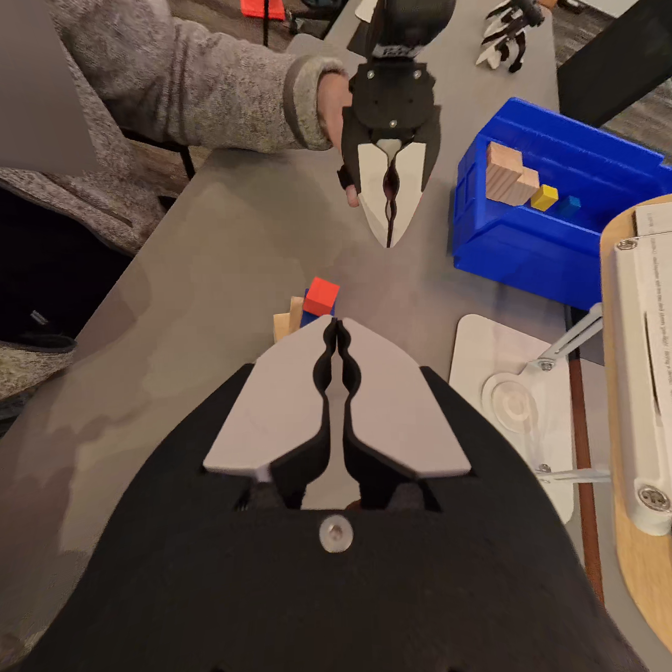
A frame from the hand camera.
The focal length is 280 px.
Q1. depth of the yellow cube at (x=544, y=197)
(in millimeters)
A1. From where the picture was taken, the yellow cube at (x=544, y=197) is about 446 millimeters away.

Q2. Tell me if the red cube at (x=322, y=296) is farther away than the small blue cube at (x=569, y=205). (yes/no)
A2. no

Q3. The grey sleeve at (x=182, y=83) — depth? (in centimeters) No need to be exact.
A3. Seen from the camera, the grey sleeve at (x=182, y=83) lies at a depth of 34 centimeters.

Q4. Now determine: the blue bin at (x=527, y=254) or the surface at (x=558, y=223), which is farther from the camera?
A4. Seen from the camera, of the blue bin at (x=527, y=254) and the surface at (x=558, y=223) the further one is the blue bin at (x=527, y=254).

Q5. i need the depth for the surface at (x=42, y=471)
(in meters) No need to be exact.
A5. Relative to the camera, the surface at (x=42, y=471) sits at a depth of 0.24 meters.

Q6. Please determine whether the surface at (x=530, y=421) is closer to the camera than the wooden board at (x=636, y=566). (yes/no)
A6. no

